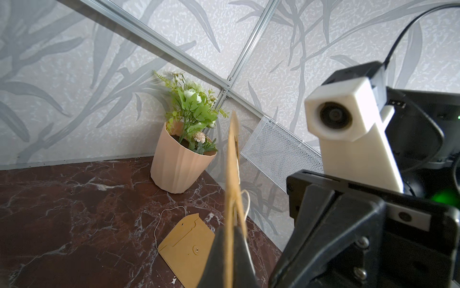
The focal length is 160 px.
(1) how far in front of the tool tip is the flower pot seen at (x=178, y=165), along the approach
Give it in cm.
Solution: Looks like 35.4 centimeters.
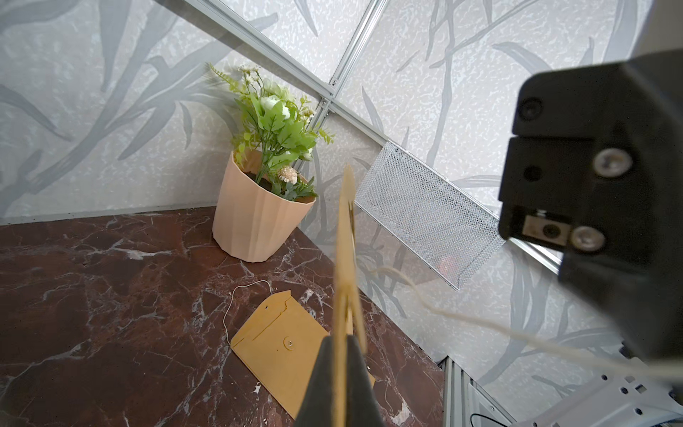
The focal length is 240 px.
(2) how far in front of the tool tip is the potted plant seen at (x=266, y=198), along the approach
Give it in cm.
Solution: Looks like 35.2 centimeters.
